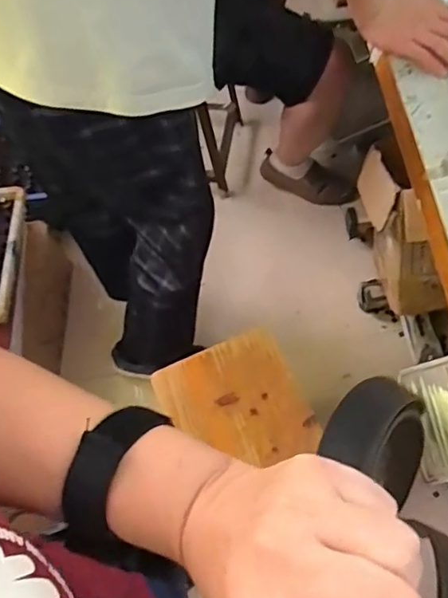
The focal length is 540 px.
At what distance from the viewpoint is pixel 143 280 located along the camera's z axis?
1.040m

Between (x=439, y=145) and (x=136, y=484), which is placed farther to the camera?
(x=439, y=145)

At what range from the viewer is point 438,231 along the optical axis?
601 millimetres

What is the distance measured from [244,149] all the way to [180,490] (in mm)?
1574

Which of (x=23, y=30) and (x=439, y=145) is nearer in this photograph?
(x=23, y=30)

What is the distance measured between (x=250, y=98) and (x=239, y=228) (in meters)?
0.474

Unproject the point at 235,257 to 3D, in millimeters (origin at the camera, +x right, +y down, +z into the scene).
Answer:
(37, -120, 1541)

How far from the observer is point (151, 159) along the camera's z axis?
71.2cm

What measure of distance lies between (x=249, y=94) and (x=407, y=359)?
39.15 inches

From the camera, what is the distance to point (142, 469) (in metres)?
0.244

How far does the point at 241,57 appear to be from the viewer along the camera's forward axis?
4.444 ft

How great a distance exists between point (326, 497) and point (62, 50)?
525mm

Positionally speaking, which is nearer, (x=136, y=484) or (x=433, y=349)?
(x=136, y=484)

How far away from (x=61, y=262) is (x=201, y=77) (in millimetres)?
989

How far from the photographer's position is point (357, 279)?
1.417m

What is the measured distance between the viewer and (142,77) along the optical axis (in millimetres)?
593

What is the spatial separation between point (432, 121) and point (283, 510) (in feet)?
2.001

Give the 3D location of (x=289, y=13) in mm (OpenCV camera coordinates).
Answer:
(176, -748, 1409)

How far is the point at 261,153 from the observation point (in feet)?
5.506

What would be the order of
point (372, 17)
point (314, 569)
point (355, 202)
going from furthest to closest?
1. point (355, 202)
2. point (372, 17)
3. point (314, 569)

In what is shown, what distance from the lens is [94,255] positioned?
1264mm

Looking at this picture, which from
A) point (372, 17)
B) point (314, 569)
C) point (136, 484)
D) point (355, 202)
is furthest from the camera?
point (355, 202)

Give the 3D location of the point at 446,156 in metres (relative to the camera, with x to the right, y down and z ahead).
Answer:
(0.270, -0.173, 0.636)
